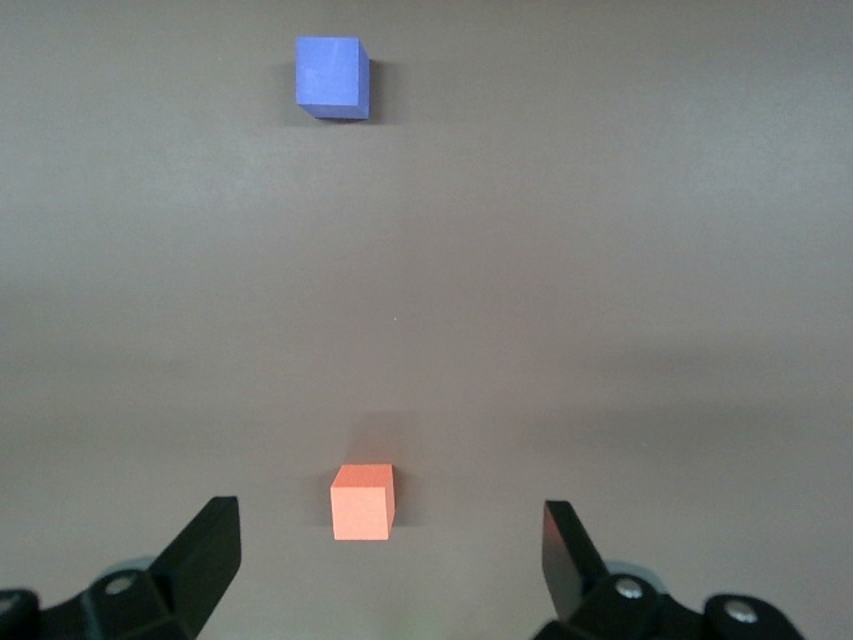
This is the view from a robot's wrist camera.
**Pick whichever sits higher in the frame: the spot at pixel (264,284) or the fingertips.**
The spot at pixel (264,284).

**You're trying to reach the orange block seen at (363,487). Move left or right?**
Left.

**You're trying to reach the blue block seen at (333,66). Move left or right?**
Left.

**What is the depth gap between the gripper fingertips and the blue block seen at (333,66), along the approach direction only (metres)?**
0.35 metres.

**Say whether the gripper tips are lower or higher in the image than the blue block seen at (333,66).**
Lower.

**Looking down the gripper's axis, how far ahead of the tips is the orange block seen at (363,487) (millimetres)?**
382 millimetres.

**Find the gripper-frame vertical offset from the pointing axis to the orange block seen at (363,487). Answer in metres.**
Down 0.17 metres.

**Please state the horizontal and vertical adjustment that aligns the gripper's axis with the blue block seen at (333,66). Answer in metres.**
Left 0.08 metres and up 0.26 metres.

